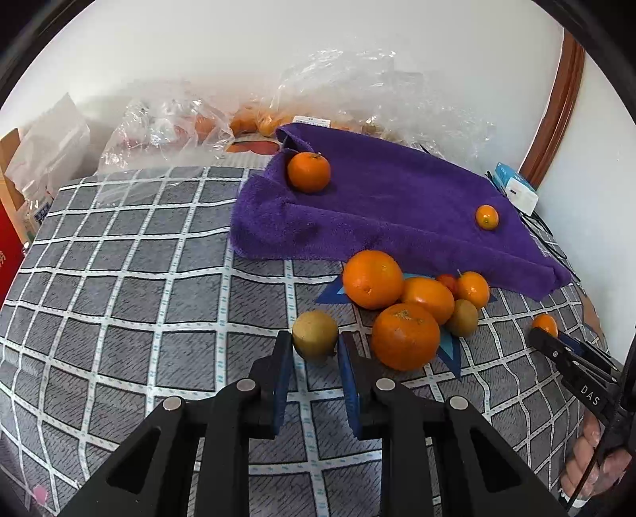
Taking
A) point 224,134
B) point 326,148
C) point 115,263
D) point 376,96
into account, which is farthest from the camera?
point 376,96

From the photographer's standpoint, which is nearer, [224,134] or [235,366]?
[235,366]

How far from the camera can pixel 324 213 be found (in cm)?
15.4

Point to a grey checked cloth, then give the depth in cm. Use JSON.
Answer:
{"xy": [139, 278], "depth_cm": 13.8}

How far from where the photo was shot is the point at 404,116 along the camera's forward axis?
13.35 inches

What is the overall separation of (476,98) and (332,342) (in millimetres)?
592

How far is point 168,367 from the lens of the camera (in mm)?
109

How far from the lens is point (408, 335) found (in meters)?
0.119

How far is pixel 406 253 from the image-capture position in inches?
6.68

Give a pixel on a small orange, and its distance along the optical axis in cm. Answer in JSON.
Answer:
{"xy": [487, 217], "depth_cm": 24.3}

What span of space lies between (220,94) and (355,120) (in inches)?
9.72

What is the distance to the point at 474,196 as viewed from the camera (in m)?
0.310

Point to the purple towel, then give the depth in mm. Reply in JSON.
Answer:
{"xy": [390, 207], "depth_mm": 234}

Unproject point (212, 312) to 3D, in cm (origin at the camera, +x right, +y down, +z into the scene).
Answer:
(-5.8, 2.1, 13.2)

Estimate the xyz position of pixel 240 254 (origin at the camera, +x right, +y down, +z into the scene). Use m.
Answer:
(-0.049, -0.014, 0.158)

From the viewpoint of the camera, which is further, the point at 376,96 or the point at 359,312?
the point at 376,96

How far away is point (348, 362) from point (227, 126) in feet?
0.800

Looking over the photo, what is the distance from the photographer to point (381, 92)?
324 mm

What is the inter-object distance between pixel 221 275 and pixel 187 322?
0.038m

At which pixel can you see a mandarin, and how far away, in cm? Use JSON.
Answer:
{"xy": [309, 172], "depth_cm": 20.3}

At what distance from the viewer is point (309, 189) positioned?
213mm

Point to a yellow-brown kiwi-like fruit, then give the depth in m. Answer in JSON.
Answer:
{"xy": [315, 336], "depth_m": 0.111}
